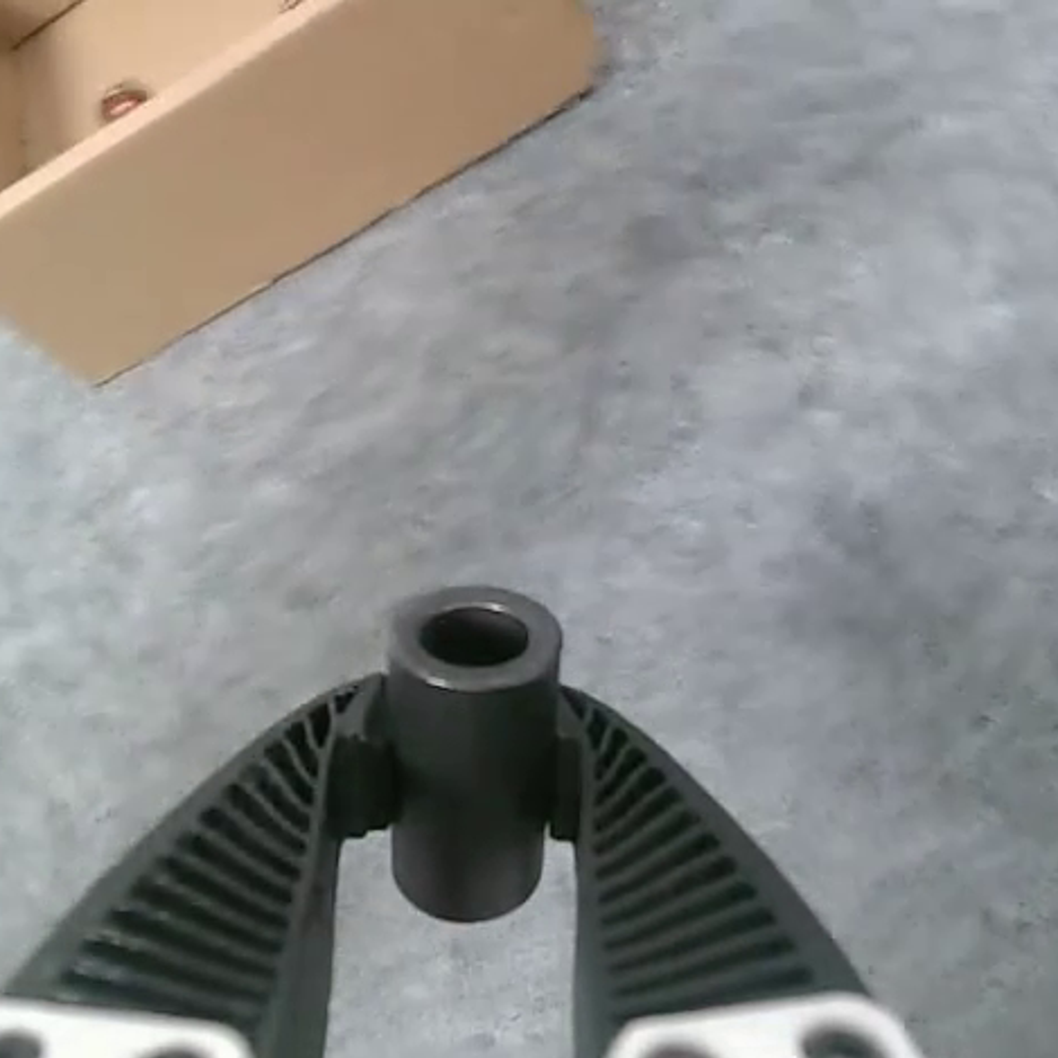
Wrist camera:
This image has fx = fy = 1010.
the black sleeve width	1.8 cm
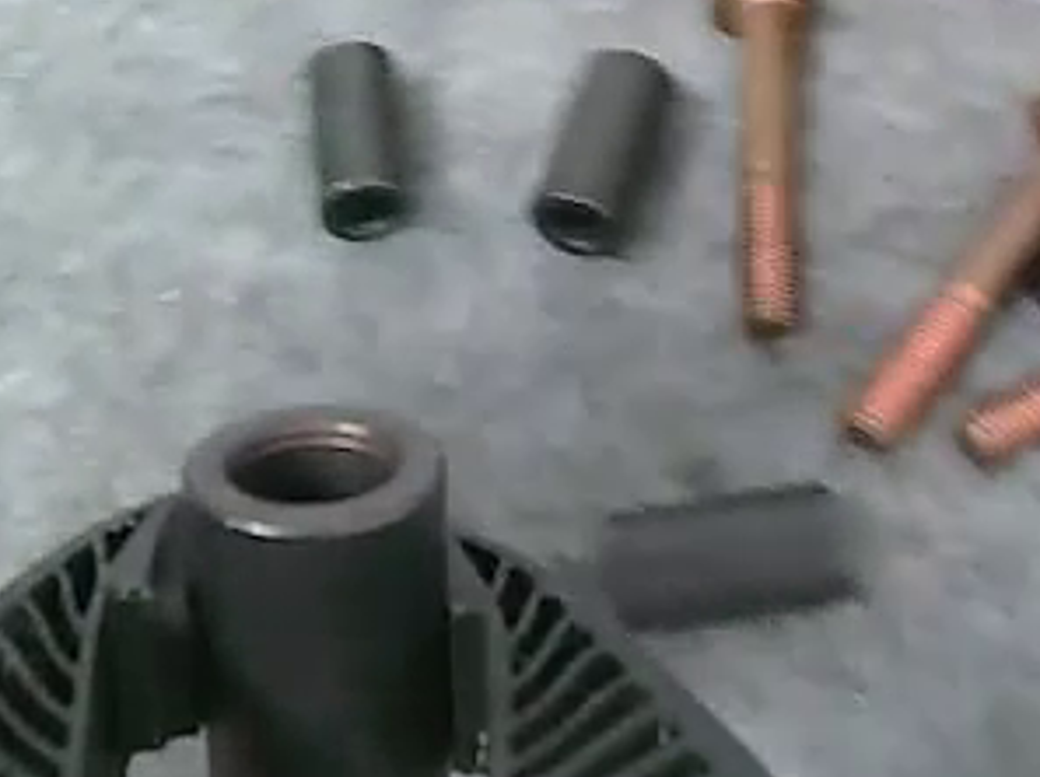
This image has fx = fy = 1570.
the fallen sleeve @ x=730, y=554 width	1.8 cm
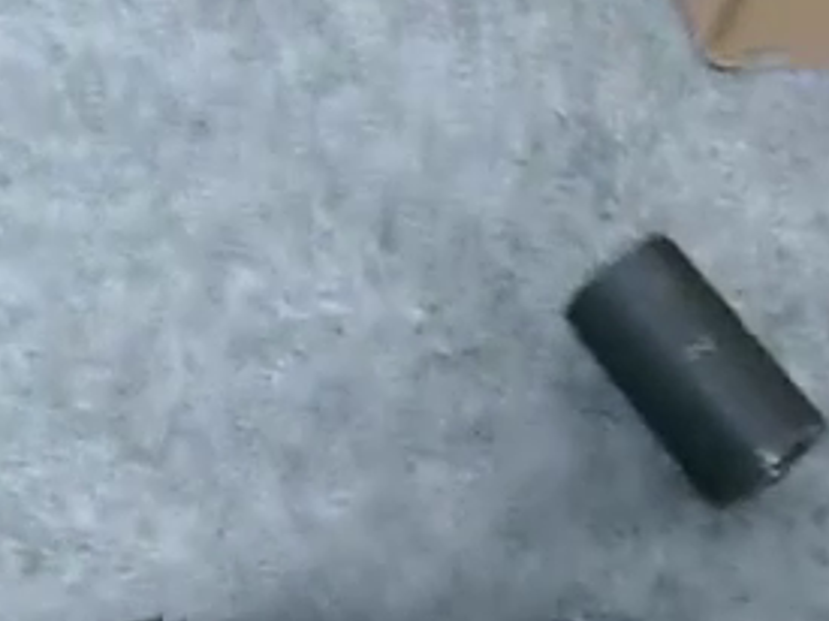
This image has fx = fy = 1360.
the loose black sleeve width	1.8 cm
